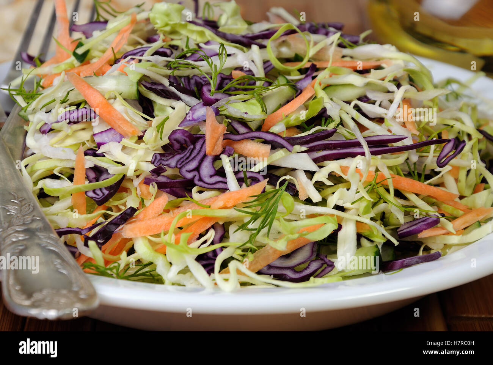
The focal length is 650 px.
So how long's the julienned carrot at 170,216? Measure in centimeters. roughly 4.9 cm
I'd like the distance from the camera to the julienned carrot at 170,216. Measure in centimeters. roughly 20.9 cm
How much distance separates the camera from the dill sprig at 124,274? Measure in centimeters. roughly 21.0 cm
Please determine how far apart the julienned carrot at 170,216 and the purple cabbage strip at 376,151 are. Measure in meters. roughly 0.075 m
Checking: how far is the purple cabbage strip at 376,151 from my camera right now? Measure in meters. roughly 0.227 m
